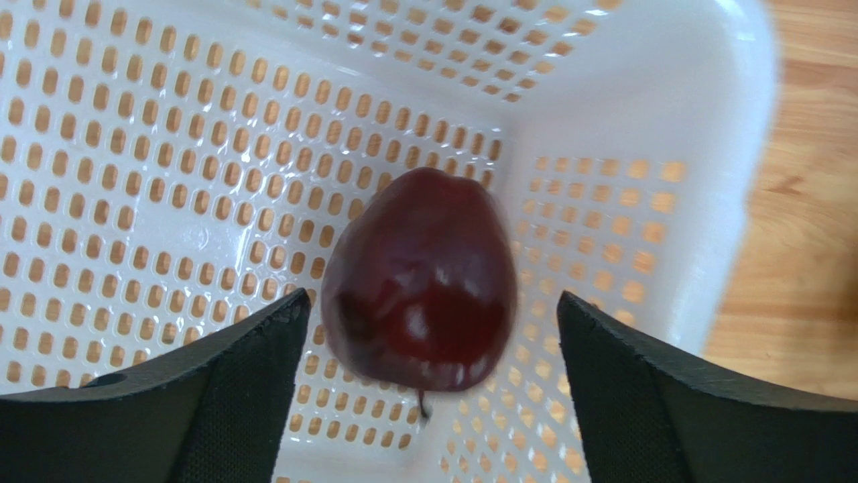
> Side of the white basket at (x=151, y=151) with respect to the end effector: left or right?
Should be left.
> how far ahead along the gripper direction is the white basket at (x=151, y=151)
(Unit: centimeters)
Roughly 7 cm ahead of the tips.
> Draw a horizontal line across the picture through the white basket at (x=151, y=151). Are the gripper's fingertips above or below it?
In the picture, the gripper's fingertips are below the white basket at (x=151, y=151).
